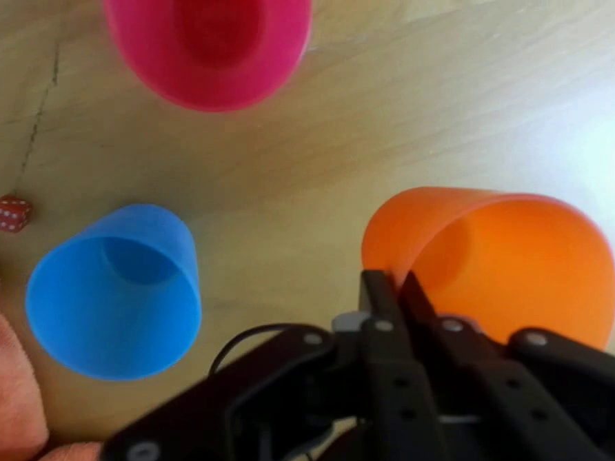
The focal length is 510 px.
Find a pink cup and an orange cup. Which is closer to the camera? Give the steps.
Pink cup: pixel (212, 50), depth ≈ 26.8 cm
Orange cup: pixel (507, 253), depth ≈ 22.5 cm
Depths: 22.5 < 26.8
Closer: orange cup
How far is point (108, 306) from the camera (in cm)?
28.4
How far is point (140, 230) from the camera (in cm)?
23.3
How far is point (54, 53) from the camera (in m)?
0.264
